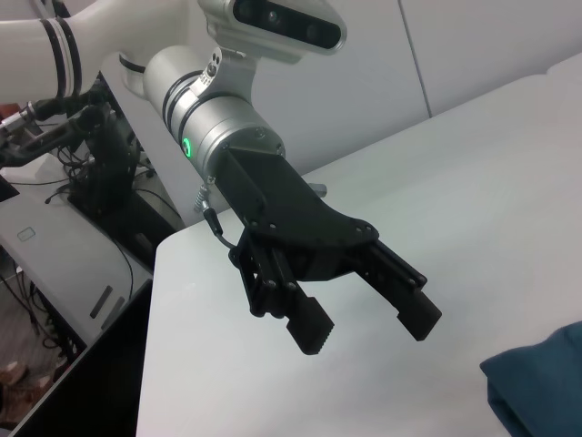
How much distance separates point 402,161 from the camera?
27.66 inches

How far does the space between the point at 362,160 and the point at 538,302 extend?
0.389 m

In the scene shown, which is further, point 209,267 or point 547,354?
point 209,267

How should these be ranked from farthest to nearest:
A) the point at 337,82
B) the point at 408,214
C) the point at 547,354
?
the point at 337,82
the point at 408,214
the point at 547,354

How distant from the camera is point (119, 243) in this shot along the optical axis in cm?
194.5

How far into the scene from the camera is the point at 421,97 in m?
0.786

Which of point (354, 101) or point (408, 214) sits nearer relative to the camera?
point (408, 214)

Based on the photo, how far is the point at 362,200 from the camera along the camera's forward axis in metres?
0.654

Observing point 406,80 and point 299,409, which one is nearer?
point 299,409

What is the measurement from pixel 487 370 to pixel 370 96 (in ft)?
1.783

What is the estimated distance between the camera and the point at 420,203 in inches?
23.45

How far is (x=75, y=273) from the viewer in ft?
6.522

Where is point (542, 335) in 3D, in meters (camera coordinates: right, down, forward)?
(0.167, 0.078, 0.378)

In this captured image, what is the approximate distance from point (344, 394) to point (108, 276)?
1747 millimetres

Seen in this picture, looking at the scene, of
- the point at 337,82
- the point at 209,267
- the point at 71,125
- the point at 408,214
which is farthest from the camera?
the point at 71,125

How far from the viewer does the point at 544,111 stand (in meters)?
0.667

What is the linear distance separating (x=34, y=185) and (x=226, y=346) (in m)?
1.801

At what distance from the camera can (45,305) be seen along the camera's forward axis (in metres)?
2.113

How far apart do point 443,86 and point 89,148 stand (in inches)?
52.32

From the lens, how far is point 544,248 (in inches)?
17.83

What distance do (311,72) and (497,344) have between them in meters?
0.477

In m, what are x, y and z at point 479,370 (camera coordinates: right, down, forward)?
(0.123, 0.101, 0.373)

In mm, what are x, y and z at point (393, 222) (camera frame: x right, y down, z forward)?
(102, 2, 581)
